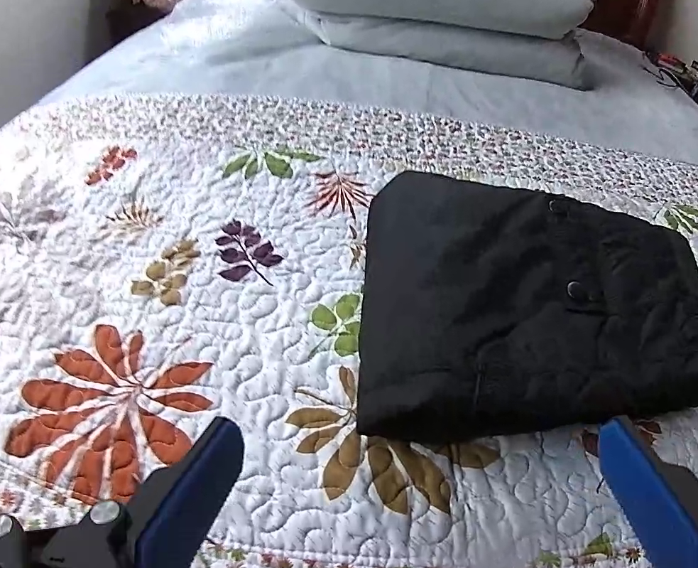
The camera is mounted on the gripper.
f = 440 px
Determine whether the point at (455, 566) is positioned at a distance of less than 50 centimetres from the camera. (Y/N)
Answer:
Y
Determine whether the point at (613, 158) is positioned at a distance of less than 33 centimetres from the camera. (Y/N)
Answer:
N
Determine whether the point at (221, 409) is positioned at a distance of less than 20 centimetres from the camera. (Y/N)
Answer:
N
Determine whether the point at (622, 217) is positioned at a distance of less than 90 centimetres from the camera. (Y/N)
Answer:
Y
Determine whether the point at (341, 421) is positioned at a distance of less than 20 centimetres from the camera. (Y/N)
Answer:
N
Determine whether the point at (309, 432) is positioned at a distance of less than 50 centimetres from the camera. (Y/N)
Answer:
Y
